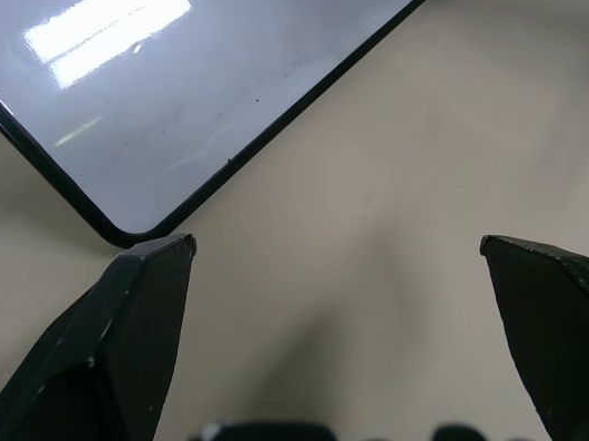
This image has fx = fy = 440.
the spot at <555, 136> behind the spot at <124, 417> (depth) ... 5.1 inches
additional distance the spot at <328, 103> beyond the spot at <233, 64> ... 1.3 inches
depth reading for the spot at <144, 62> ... 4.9 inches
